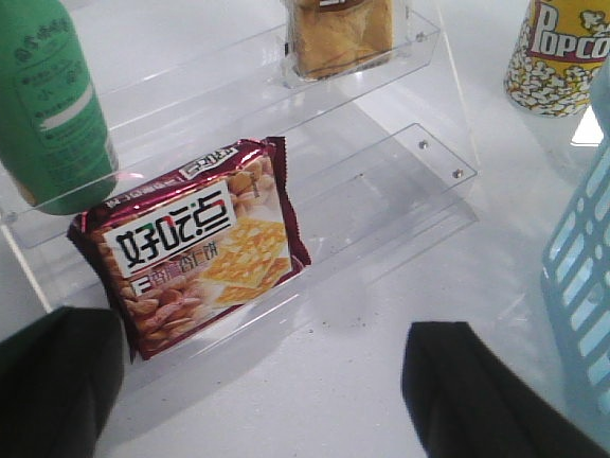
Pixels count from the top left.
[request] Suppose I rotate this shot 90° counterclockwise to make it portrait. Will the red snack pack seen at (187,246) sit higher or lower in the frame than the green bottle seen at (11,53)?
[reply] Higher
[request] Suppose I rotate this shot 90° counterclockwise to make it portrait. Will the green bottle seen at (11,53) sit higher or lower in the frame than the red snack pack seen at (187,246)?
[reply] Lower
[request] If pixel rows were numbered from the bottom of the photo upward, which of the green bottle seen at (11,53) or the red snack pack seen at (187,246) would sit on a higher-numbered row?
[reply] The green bottle
